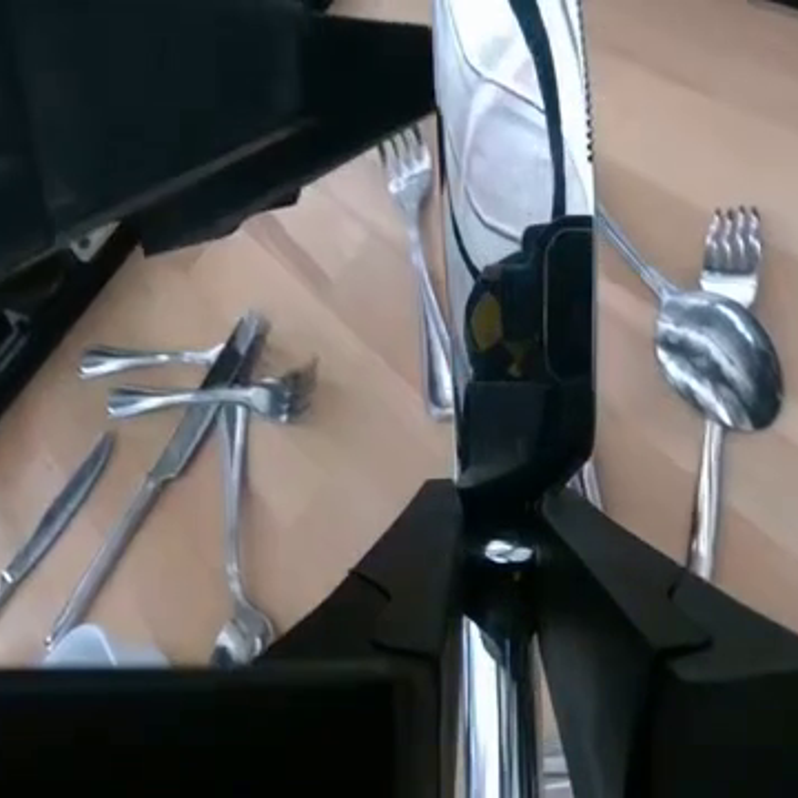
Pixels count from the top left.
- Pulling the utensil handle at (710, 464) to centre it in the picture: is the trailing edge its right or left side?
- right
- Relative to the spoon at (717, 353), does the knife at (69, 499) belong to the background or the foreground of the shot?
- the background
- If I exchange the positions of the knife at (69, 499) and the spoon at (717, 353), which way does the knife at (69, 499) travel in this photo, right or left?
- right
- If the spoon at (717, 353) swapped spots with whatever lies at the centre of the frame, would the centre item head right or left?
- right
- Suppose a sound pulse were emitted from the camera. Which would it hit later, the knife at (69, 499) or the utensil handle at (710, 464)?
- the knife
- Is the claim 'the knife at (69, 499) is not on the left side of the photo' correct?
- no
